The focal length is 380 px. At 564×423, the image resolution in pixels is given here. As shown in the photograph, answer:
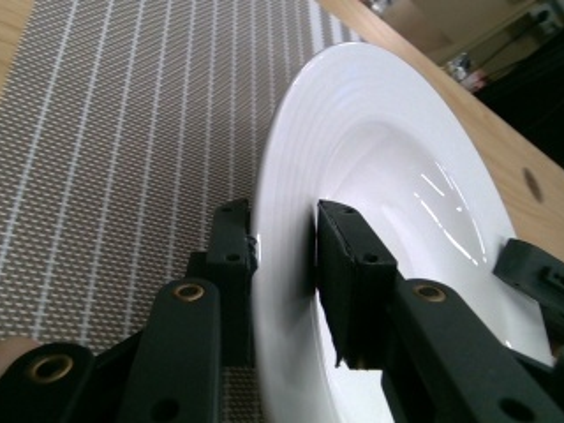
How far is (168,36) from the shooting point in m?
0.17

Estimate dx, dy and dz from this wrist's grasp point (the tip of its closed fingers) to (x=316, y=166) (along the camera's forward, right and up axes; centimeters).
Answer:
(0.8, 1.0, 2.2)

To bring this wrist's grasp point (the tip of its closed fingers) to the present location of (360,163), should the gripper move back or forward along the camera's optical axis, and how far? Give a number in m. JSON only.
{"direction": "forward", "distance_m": 0.064}

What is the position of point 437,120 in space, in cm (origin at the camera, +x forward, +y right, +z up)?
(20.9, 8.2, 4.8)

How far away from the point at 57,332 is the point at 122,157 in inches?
2.49

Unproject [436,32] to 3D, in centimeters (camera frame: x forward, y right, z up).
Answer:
(199.3, 77.4, 90.5)

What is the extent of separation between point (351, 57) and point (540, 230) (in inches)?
15.66

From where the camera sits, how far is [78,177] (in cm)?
12.2

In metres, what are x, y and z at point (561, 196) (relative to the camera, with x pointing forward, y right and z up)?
(0.565, 0.389, 0.021)

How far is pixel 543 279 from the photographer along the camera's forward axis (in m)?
0.20

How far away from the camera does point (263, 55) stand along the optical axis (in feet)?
0.70

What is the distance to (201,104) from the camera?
17.0 cm

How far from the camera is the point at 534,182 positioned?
19.82 inches

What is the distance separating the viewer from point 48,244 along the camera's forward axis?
0.11 m

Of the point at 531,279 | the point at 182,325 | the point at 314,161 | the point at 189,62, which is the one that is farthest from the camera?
the point at 531,279

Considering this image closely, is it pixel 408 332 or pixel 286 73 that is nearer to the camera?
pixel 408 332

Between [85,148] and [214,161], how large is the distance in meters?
0.05

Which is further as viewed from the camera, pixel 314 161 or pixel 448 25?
pixel 448 25

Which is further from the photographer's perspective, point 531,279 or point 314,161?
point 531,279

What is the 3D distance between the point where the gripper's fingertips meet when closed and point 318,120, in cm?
4.1

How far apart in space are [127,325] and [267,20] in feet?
0.63

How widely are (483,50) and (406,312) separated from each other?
7.484 ft

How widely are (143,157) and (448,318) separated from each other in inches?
4.59

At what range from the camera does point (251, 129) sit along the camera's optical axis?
187mm

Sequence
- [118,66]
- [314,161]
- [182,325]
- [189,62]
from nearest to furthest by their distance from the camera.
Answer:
[182,325] < [314,161] < [118,66] < [189,62]

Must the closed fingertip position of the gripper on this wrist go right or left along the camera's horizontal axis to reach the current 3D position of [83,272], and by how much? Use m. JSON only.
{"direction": "left", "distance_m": 0.062}

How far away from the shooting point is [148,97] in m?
0.15
